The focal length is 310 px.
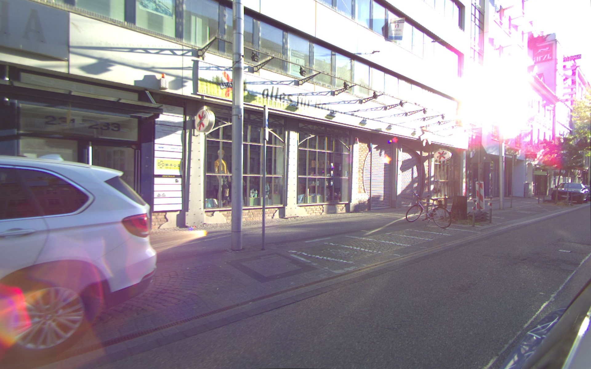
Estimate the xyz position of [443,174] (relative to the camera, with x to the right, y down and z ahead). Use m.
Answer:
(9.78, -0.41, 19.62)

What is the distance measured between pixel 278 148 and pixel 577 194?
27.0m

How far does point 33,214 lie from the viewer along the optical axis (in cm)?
272

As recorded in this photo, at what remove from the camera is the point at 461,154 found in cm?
2094

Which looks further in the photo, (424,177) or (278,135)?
(424,177)

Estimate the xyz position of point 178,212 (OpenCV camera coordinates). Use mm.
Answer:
(-3288, 880, 8908)

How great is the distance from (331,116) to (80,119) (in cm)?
831

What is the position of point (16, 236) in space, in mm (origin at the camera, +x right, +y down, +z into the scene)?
(-2309, 447, 2568)

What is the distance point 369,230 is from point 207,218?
492 cm

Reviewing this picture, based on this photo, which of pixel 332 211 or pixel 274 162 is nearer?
pixel 274 162

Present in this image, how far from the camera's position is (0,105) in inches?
248

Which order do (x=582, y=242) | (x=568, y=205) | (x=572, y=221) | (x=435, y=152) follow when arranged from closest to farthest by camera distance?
(x=582, y=242), (x=572, y=221), (x=435, y=152), (x=568, y=205)

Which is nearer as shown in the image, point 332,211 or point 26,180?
point 26,180

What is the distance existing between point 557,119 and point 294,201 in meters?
44.2

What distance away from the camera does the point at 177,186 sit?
8821 mm

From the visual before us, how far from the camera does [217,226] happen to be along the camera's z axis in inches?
351

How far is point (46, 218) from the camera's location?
2734mm

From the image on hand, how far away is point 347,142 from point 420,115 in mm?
5420

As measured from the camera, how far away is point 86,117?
862 cm

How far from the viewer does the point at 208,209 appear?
9471 mm

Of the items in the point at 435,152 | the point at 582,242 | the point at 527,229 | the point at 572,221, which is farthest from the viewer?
the point at 435,152

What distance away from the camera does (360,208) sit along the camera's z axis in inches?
562

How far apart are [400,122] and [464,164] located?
861 centimetres
